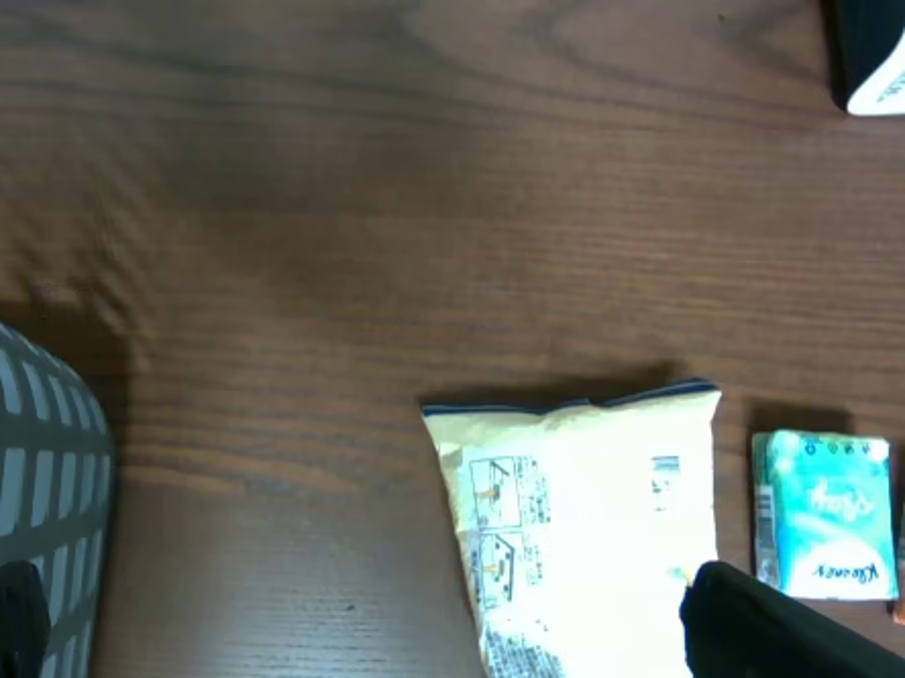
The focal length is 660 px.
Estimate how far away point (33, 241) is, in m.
0.34
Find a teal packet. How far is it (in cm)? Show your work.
Position in the image: (824, 530)
Opposite edges: (823, 433), (827, 598)
Span in pixels = √((827 - 823)² + (598 - 433)²) = 165 px
Actual span ≈ 7.3 cm
Depth = focal length × actual span / span in pixels = 660 × 7.3 / 165 = 29.2 cm
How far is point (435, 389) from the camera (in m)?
0.33
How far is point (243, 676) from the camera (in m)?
0.31
